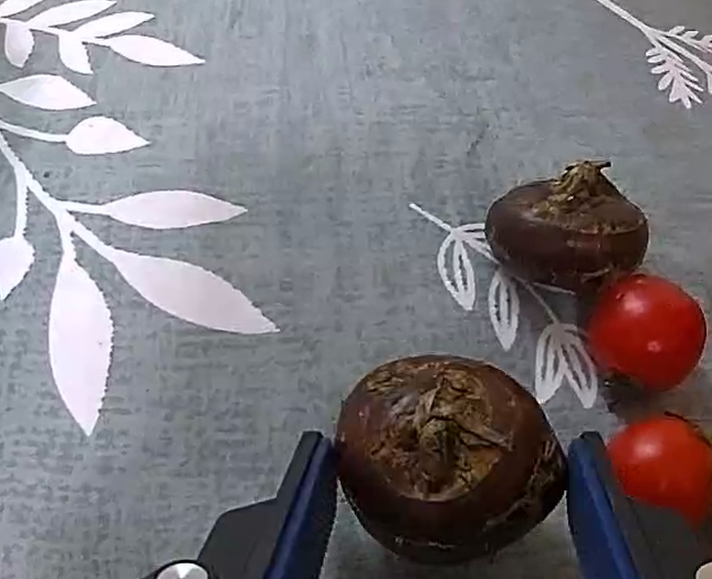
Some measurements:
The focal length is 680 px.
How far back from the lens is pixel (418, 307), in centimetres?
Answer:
17.3 centimetres
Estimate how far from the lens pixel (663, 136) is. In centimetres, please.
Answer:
22.5 centimetres
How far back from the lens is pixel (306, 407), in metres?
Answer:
0.153 metres
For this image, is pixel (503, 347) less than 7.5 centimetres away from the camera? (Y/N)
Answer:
N
